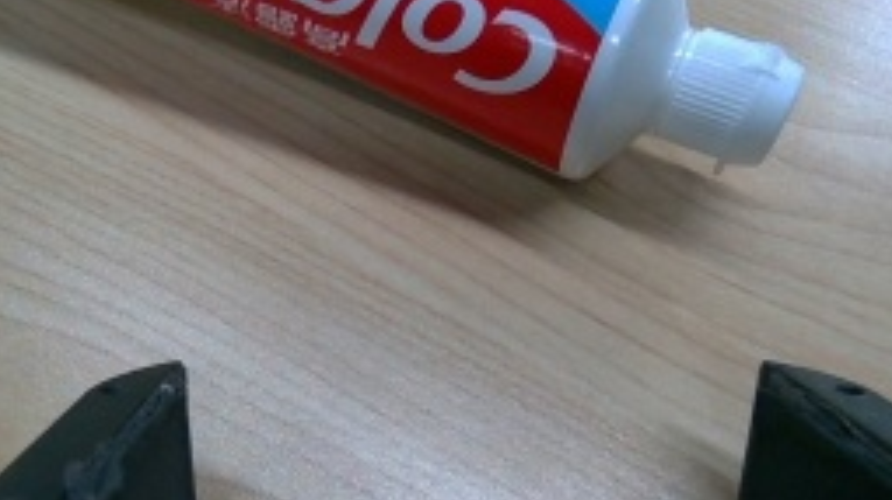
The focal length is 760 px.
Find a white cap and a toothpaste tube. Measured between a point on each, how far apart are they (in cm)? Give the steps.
White cap: at (732, 78), depth ≈ 11.0 cm
Toothpaste tube: at (533, 43), depth ≈ 10.7 cm
Offset across the image ≈ 3.0 cm
Depth offset = 11.0 − 10.7 = 0.3 cm
Total distance = √(offset across the image² + depth offset²) = √(3.0² + 0.3²) = 3.0 cm
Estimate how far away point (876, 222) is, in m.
0.13
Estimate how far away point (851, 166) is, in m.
0.14
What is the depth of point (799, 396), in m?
0.08
